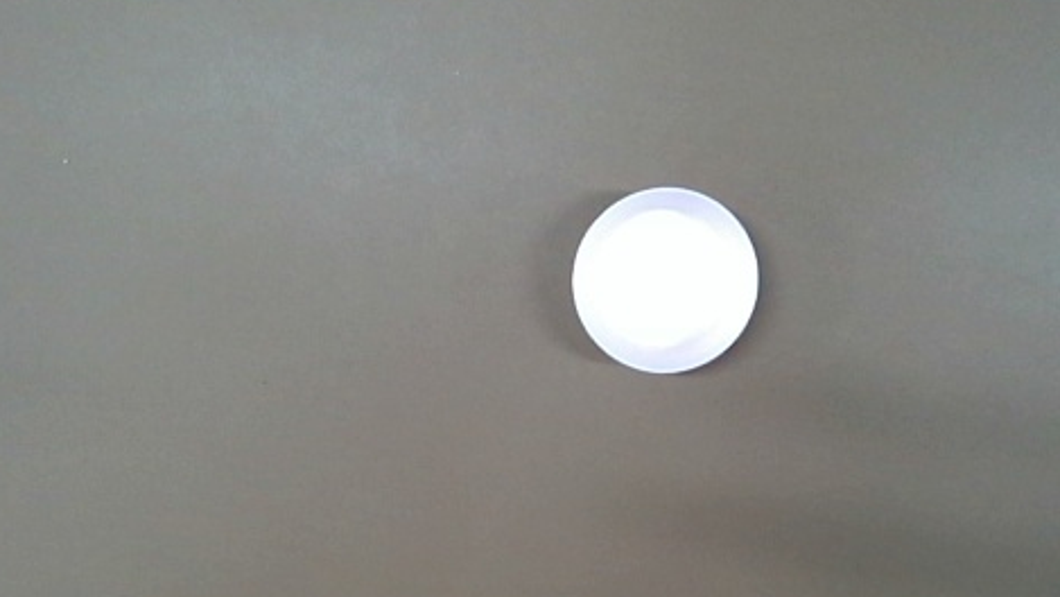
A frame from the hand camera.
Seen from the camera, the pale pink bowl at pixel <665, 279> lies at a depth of 60.4 centimetres.
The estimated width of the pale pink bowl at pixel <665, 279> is 12.4 centimetres.
